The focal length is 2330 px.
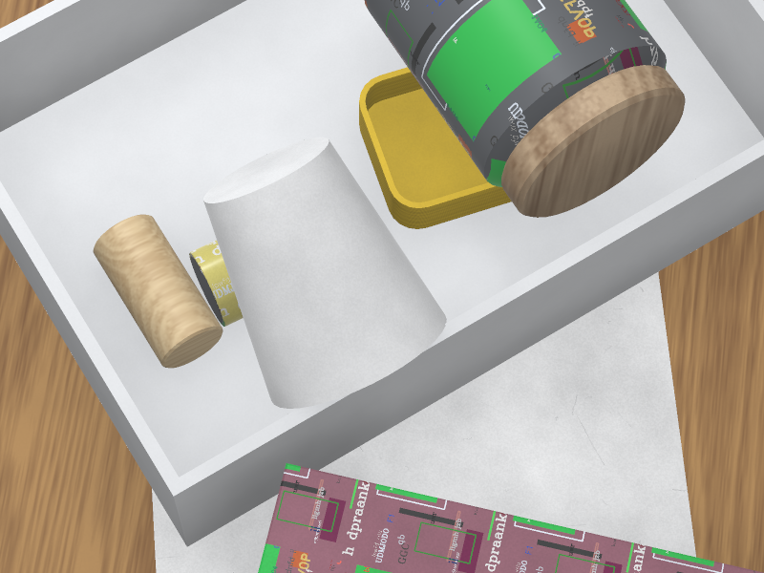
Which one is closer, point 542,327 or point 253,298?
point 253,298

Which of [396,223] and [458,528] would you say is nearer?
[458,528]

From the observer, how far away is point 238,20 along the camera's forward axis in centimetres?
99.5

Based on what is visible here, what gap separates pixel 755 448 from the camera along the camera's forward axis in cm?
93.4

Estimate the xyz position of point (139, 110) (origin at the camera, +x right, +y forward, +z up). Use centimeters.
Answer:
(-10.2, 98.0, 7.4)

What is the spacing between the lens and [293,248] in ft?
2.752

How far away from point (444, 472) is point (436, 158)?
13.4 cm

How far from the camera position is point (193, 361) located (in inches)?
37.03

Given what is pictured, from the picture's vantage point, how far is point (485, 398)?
940 millimetres

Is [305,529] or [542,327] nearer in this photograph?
[305,529]

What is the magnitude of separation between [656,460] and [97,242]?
241mm

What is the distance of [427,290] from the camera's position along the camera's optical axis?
873 mm

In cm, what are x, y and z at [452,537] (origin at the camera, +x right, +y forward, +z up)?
(2.6, 86.1, -9.3)

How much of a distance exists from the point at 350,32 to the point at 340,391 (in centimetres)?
20.7

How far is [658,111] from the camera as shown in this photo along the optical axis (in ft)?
2.931

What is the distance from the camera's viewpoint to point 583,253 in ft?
2.893

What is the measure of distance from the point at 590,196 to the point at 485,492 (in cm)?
12.6

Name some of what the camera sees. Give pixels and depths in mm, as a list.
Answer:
- cup [318,276]: 840 mm
- cylinder [158,290]: 921 mm
